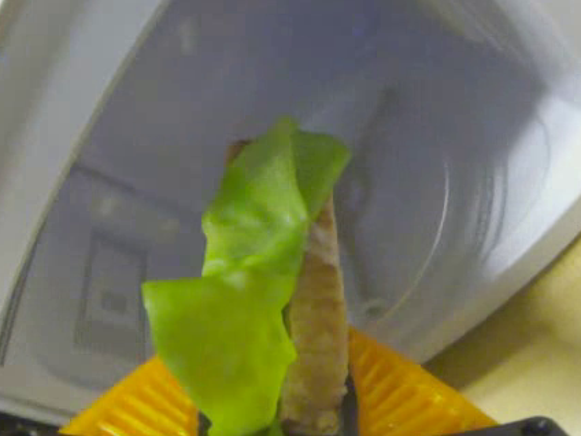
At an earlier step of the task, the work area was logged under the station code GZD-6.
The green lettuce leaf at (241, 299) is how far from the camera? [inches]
3.9 inches.
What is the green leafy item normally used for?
It is normally eaten as food, for example in salads or sandwiches.
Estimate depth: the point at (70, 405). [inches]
7.1 inches.
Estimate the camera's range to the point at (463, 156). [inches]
8.7 inches.
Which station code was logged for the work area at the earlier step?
The station code logged for the work area was GZD-6.
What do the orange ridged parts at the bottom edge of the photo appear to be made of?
Flexible plastic or rubber
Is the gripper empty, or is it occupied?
The gripper is occupied, as items are held between its fingers.
